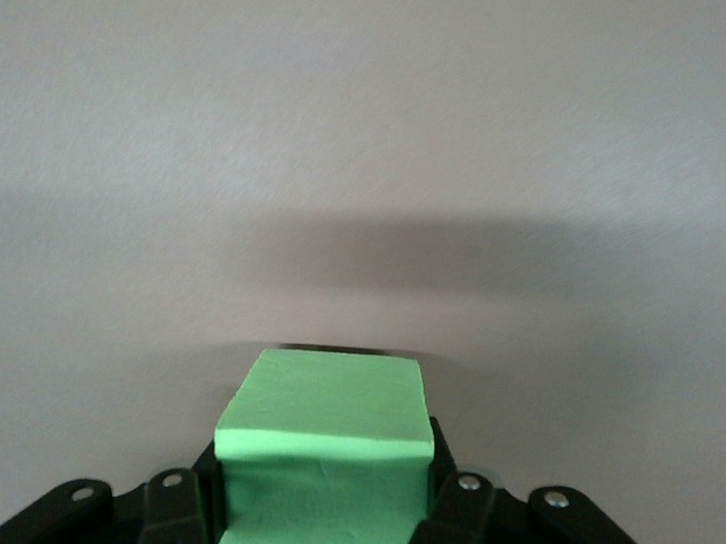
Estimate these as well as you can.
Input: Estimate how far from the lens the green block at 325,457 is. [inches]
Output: 4.6 inches
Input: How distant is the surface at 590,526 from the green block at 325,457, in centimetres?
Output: 6.2 centimetres
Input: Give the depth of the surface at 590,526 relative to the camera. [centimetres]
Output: 9.7 centimetres
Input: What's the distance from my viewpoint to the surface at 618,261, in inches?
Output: 7.6 inches
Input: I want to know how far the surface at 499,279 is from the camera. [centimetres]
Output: 19.2 centimetres
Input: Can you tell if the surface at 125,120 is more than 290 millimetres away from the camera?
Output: No
